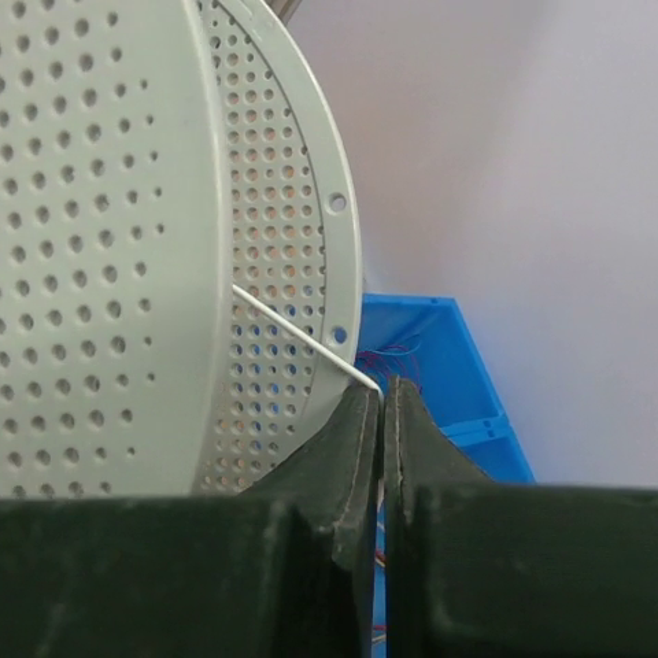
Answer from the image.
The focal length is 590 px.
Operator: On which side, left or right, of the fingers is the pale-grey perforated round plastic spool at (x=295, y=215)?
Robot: left
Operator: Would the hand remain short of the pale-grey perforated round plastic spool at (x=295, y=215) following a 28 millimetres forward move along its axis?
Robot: yes
